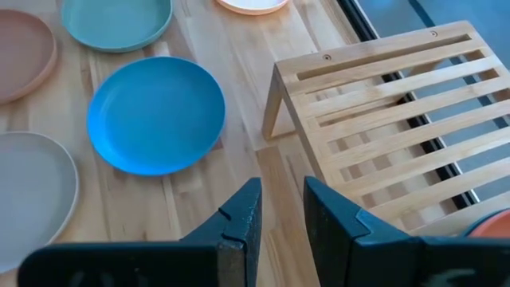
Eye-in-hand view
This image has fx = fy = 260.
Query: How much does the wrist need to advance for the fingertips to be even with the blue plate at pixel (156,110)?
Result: Roughly 30.7 cm ahead of the tips.
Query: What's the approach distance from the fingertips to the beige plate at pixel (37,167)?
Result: Roughly 23.1 cm.
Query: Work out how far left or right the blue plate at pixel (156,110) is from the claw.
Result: Approximately 17.5 cm to the left.
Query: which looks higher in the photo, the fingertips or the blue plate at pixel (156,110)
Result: The blue plate at pixel (156,110) is higher in the photo.
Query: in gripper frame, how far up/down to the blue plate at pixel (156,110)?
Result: Move the gripper 3.7 cm down.
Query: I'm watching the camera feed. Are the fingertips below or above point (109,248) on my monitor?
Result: The fingertips appear above point (109,248) in the photo.
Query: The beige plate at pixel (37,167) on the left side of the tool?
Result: yes
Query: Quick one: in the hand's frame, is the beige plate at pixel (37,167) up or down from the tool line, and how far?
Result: Go 10.2 cm down.
